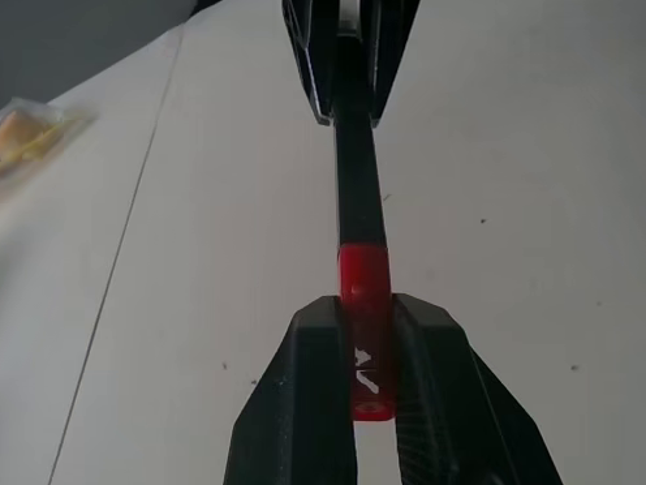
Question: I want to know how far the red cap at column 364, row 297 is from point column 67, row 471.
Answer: about 20.3 cm

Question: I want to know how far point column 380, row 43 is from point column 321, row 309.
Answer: about 7.5 cm

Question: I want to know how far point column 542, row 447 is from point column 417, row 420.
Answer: about 1.6 cm

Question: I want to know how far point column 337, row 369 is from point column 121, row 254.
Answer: about 29.2 cm

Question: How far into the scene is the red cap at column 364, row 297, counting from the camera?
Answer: about 9.6 cm

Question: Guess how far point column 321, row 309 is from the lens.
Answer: about 8.6 cm

